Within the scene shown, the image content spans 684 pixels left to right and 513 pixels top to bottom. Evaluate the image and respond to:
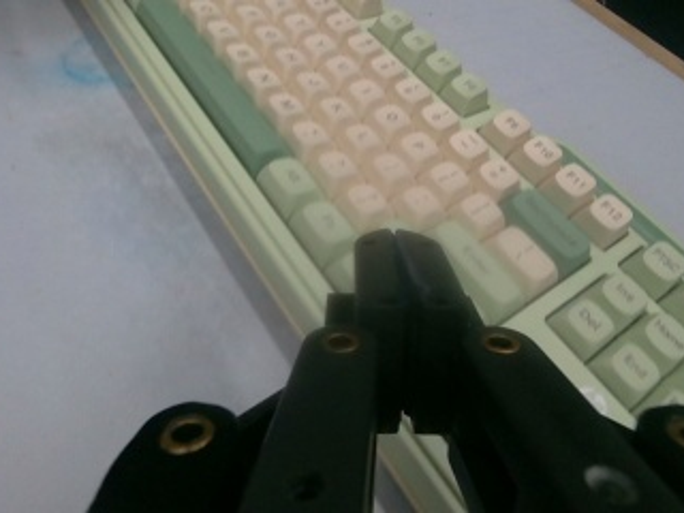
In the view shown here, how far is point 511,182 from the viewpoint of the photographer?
7.23 inches

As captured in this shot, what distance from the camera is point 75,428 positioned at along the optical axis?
0.437 ft

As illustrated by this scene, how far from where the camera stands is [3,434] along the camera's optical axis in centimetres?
12.9

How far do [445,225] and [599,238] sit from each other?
6.5cm

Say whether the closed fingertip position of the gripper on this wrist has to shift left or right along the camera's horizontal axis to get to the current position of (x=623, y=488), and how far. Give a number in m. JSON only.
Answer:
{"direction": "right", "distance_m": 0.017}

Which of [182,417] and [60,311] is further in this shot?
[60,311]

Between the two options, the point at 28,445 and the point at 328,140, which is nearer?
the point at 28,445

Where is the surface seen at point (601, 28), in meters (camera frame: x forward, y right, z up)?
(0.390, 0.223, 0.196)

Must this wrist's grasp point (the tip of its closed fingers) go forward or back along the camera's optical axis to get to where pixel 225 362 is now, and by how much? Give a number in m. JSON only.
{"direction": "forward", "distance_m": 0.041}

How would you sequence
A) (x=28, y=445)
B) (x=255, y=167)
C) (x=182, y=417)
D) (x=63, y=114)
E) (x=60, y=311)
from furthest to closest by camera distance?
(x=63, y=114) > (x=255, y=167) > (x=60, y=311) > (x=28, y=445) > (x=182, y=417)

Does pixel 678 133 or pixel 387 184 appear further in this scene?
pixel 678 133

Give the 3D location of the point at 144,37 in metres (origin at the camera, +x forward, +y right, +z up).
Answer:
(0.212, -0.089, 0.099)

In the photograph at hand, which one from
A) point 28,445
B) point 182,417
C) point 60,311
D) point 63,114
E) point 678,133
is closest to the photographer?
point 182,417

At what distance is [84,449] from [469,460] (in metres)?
0.111

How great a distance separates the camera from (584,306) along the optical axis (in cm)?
15.7

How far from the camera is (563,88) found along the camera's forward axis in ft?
1.027

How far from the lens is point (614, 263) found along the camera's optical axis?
177mm

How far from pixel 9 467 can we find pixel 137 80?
163 millimetres

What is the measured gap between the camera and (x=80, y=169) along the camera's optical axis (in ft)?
0.614

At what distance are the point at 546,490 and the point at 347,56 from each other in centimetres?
21.4

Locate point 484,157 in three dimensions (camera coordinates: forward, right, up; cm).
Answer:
(19.1, 5.9, 4.1)

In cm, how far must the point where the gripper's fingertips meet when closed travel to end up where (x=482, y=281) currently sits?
5.7

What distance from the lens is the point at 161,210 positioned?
0.184 meters

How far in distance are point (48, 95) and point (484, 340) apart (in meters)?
0.220

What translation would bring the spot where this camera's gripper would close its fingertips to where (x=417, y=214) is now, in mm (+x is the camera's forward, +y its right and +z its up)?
(57, 15, 22)

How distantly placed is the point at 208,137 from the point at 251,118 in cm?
1.8

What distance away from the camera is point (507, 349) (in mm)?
72
